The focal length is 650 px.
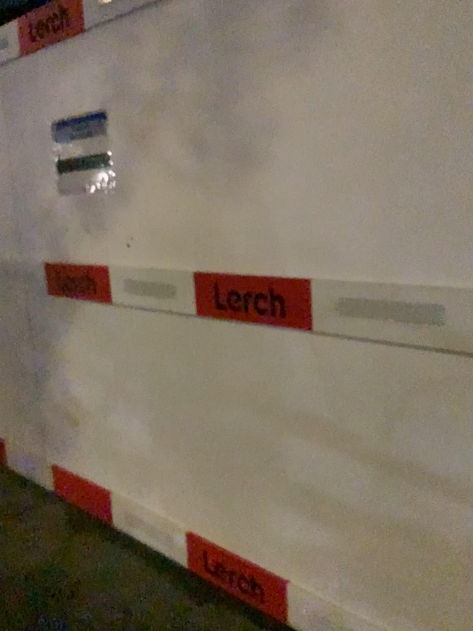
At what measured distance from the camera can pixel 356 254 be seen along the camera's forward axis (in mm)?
1699

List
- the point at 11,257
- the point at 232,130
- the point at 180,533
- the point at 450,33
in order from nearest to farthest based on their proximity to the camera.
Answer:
the point at 450,33, the point at 232,130, the point at 180,533, the point at 11,257

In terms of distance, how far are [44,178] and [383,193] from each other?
1.70m

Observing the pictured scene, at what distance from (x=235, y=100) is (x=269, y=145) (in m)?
0.19

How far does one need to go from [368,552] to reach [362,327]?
650mm

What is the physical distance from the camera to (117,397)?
8.78ft

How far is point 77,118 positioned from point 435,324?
1660 mm

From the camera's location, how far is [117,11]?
222 cm

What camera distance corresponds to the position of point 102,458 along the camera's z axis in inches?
112

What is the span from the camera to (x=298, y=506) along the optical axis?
201 cm

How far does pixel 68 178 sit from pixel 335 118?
135cm

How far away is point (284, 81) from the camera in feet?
5.83

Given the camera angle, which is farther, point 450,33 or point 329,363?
point 329,363

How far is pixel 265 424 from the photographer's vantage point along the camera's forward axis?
206cm

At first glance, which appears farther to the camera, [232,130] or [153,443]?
[153,443]

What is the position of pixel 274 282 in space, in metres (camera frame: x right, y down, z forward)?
(0.11, -0.10, 1.91)

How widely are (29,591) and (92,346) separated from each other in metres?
0.96

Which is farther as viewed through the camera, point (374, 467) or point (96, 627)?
point (96, 627)

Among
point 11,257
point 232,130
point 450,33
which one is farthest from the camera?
point 11,257

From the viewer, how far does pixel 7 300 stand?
129 inches

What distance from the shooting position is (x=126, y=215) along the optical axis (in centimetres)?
240

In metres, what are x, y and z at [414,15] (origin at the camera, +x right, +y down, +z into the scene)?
(0.40, -0.68, 1.47)

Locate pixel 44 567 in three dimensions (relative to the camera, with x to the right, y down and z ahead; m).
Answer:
(-0.73, 0.96, 2.49)
